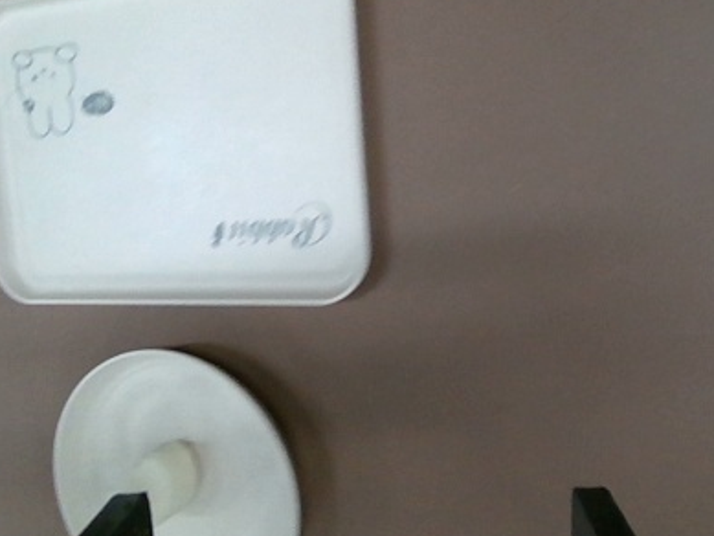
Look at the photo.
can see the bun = NO.
